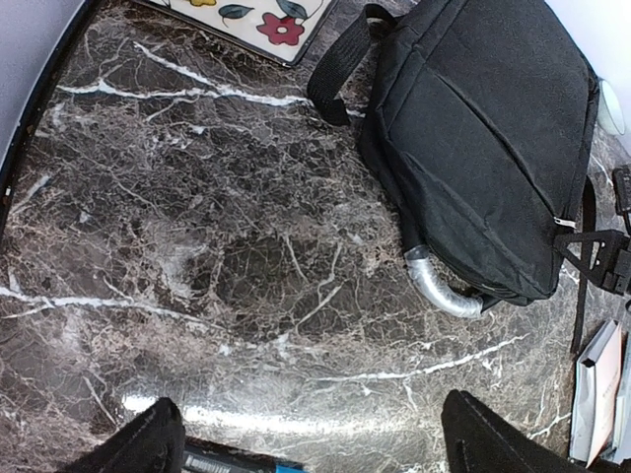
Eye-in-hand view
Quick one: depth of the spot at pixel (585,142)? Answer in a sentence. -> The distance from the camera to the spot at pixel (585,142) is 34.7 cm.
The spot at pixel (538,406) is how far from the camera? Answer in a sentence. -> Looking through the camera, the spot at pixel (538,406) is about 34.9 cm away.
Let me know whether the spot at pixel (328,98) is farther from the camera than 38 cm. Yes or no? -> No
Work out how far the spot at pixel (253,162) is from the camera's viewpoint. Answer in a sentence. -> Along the camera's viewing axis, the spot at pixel (253,162) is 24.8 cm out.
